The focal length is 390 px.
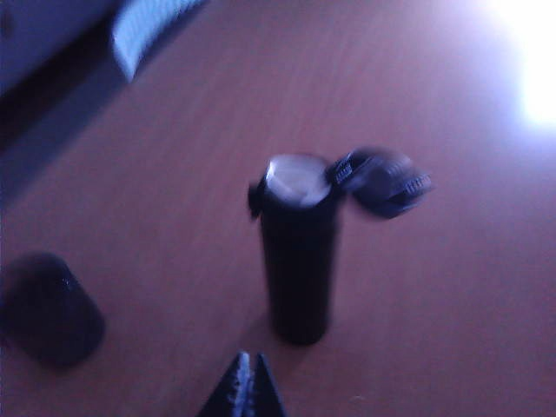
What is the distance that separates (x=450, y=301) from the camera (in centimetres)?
42.9

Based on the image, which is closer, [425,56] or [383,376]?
[383,376]

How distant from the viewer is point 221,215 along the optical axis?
53.3 centimetres

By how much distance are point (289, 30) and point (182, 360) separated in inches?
27.63

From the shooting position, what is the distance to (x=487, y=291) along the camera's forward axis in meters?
0.43

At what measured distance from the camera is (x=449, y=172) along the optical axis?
552 millimetres

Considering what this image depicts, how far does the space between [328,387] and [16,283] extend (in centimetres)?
32.0

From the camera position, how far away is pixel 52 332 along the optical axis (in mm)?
366

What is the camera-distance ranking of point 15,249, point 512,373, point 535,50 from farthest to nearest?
point 535,50 > point 15,249 > point 512,373

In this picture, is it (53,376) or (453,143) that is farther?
(453,143)

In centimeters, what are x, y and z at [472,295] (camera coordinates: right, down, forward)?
(20.6, 9.6, 43.1)

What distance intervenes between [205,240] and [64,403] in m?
0.22

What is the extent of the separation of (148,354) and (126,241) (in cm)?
16.2

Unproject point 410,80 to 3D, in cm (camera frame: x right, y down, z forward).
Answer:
(22.5, -22.4, 70.0)

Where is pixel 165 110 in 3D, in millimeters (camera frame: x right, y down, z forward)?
(-206, -169, 695)

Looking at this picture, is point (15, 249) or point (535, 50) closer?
point (15, 249)

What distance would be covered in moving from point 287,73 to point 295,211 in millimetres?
540

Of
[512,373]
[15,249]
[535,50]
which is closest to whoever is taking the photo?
[512,373]

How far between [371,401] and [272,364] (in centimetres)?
10.0

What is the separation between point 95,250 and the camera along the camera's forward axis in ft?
1.67

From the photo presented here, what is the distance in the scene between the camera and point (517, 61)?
71.3 cm

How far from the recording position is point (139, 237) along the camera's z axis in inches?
20.37

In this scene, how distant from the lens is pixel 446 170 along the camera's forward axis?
21.84 inches
